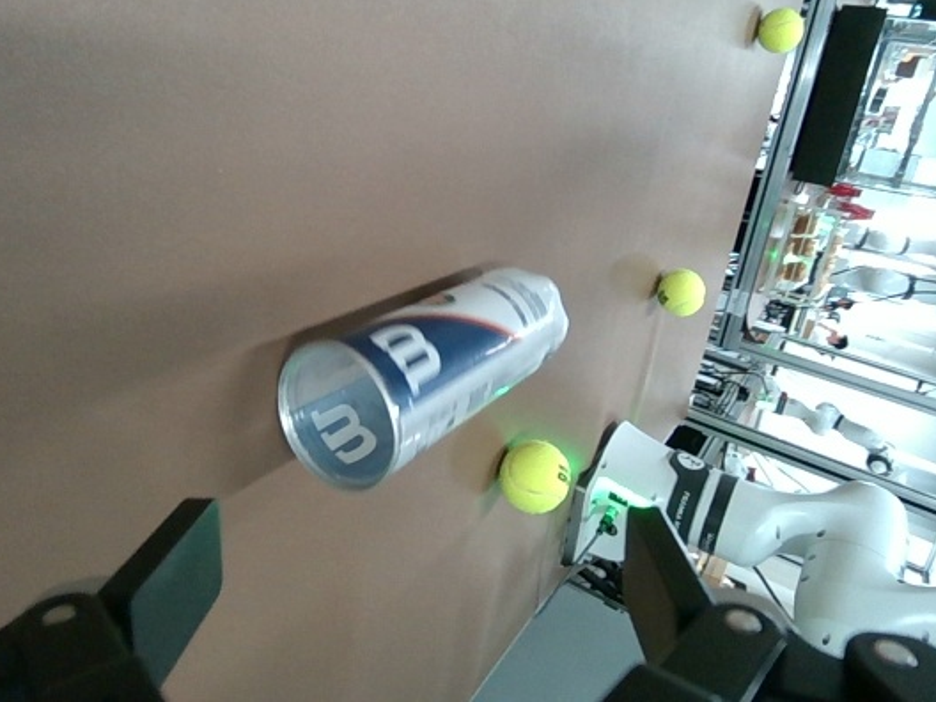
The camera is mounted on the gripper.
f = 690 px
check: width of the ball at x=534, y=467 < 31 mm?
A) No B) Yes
A)

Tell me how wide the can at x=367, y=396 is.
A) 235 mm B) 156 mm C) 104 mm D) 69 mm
D)

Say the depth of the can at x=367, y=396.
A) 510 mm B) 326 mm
B)

